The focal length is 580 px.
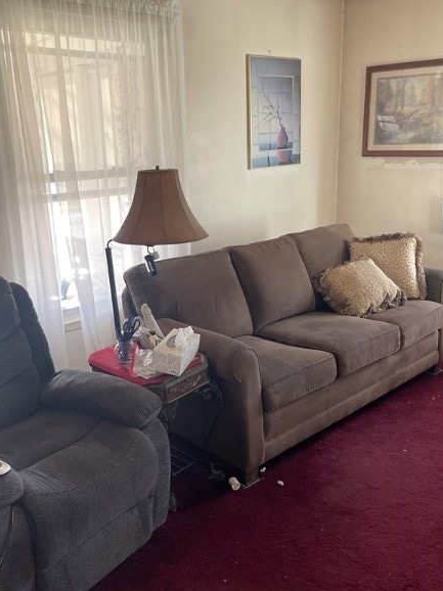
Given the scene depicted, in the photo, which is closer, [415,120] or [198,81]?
[198,81]

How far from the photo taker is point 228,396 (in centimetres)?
246

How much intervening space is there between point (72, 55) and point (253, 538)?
245cm

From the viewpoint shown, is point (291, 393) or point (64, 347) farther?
point (64, 347)

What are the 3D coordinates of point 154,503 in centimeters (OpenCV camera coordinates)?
(-25, 78, 216)

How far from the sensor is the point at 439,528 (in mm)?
2304

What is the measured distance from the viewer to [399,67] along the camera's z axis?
14.6 feet

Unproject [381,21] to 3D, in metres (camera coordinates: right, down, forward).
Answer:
(1.21, -2.08, 4.51)

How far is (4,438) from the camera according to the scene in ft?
7.04

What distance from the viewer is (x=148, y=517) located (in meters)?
2.11

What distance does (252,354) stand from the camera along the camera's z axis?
2.46 meters

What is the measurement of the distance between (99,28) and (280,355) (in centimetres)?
195

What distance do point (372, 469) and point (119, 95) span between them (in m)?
2.33

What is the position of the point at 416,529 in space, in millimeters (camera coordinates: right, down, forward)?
(762, 914, 2299)

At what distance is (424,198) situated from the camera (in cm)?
457

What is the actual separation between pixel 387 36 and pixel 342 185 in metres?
1.17

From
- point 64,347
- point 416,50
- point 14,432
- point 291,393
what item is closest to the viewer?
point 14,432

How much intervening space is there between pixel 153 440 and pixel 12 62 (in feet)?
6.14

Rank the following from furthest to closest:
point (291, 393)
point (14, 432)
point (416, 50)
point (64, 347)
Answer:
1. point (416, 50)
2. point (64, 347)
3. point (291, 393)
4. point (14, 432)

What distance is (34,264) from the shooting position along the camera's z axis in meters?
2.88

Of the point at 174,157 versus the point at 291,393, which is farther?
the point at 174,157

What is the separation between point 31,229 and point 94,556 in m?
1.62

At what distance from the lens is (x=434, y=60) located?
428 centimetres
